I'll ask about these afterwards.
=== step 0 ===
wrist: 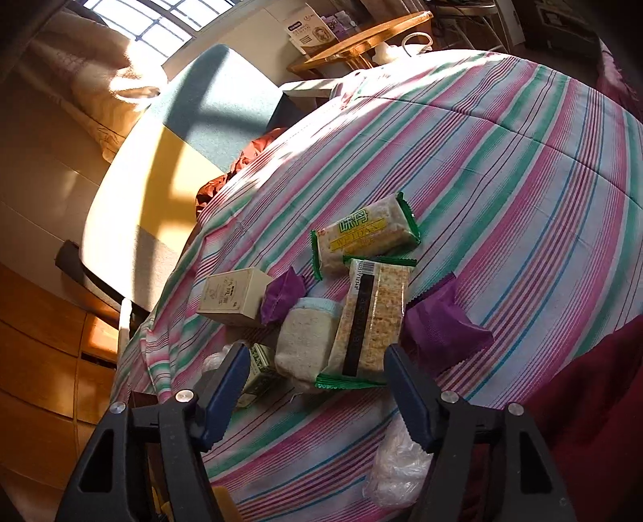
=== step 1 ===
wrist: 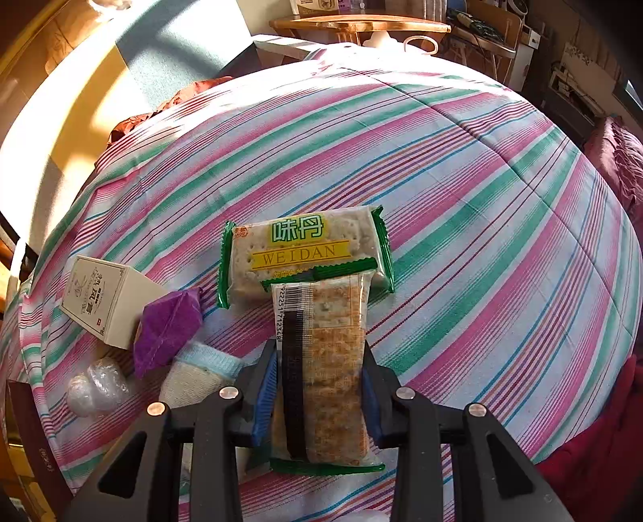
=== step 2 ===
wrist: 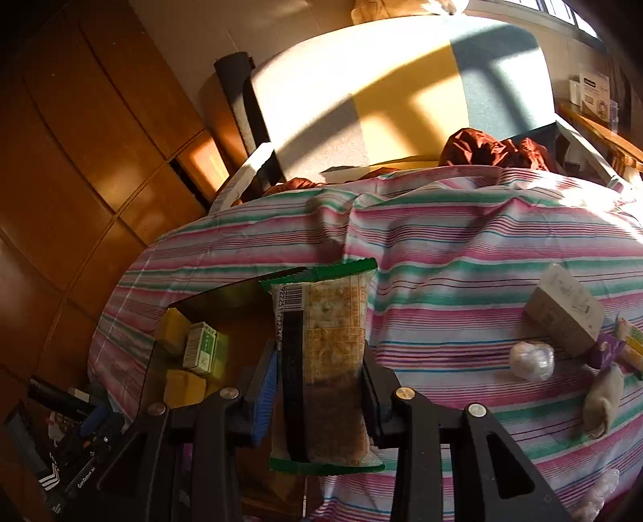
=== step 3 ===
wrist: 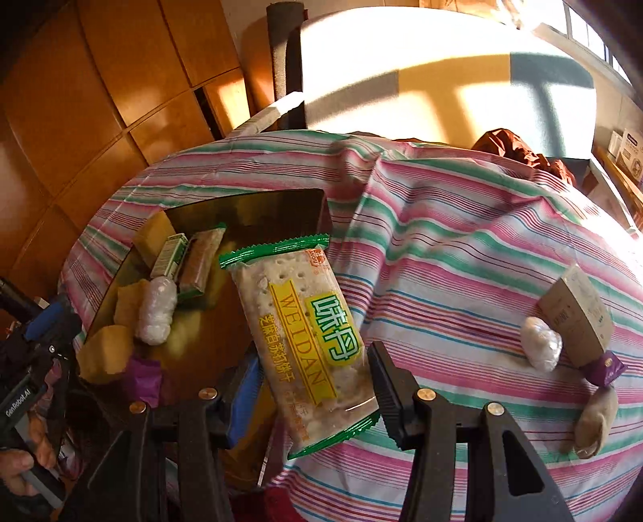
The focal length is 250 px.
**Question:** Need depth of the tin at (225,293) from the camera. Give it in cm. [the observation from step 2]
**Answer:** Close to 34.7 cm.

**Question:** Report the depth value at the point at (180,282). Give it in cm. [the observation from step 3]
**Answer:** The camera is 25.7 cm from the point at (180,282).

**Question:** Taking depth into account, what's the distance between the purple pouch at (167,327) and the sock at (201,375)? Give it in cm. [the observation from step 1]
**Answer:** Straight line: 3.2 cm.

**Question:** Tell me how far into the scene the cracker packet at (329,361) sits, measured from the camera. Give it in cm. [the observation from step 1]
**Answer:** It's 9.9 cm away.

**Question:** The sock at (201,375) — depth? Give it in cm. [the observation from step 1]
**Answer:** That's 10.3 cm.

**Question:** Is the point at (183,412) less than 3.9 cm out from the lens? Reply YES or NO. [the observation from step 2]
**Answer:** NO.

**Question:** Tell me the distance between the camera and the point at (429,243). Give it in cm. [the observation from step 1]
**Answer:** Looks like 15.2 cm.

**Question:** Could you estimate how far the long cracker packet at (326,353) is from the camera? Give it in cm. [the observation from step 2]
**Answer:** It's 10.1 cm away.

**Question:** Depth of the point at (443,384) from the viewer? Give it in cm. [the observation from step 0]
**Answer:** Depth: 14.5 cm.

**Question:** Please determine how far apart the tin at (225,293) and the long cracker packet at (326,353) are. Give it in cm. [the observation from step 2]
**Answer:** Roughly 28.2 cm in a straight line.

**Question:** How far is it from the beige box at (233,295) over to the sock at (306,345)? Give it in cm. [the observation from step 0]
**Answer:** Estimated: 10.6 cm.

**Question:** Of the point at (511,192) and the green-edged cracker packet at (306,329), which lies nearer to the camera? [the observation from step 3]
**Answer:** That would be the green-edged cracker packet at (306,329).

